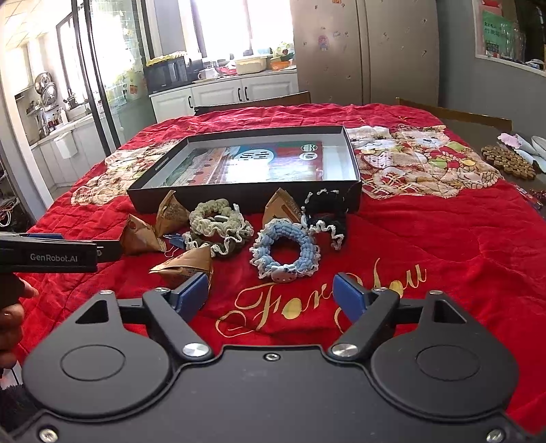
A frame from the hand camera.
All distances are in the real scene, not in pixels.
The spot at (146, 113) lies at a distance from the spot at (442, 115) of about 238.4 cm.
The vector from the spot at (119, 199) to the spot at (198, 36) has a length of 238.3 cm.
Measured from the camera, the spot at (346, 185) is 27.1 cm away.
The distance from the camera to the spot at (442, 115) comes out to 70.0 cm.
